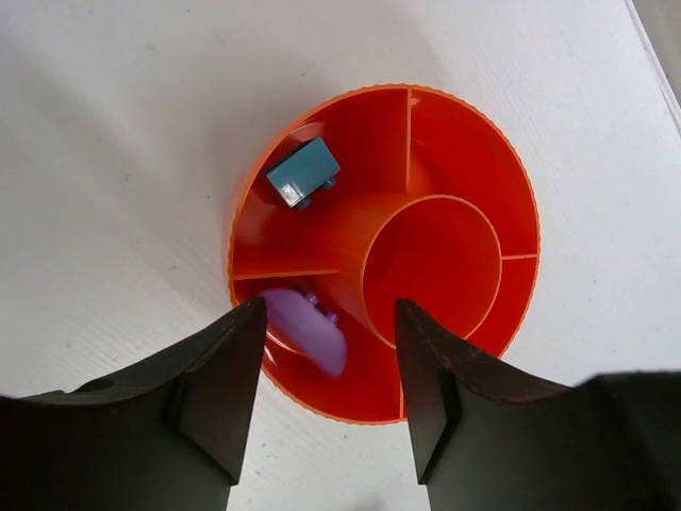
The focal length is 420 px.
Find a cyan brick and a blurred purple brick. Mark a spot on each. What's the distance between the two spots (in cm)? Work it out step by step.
Cyan brick: pixel (303, 171), depth ≈ 18.9 cm
Blurred purple brick: pixel (308, 327), depth ≈ 20.1 cm
Gap in the image plane ≈ 7.2 cm
Depth gap = 20.1 - 18.9 = 1.2 cm
Straight-line distance = √(gap in the image plane² + depth gap²) = √(7.2² + 1.2²) = 7.3 cm
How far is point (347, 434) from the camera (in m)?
0.30
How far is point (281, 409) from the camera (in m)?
0.28
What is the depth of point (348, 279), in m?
0.16
